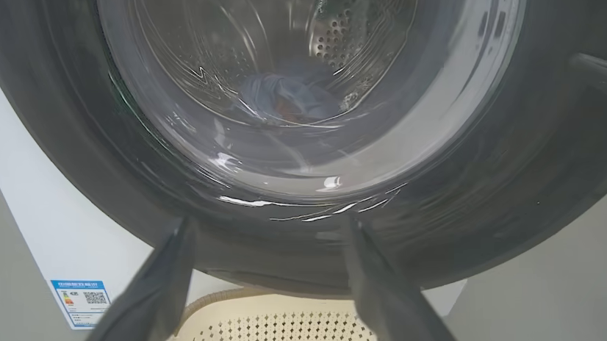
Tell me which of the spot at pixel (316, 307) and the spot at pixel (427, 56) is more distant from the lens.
It's the spot at pixel (316, 307).
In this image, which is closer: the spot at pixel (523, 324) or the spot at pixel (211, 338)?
Closer: the spot at pixel (211, 338)
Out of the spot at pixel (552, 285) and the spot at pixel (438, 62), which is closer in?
Closer: the spot at pixel (438, 62)
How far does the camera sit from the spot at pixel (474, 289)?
About 24.7 in from the camera.
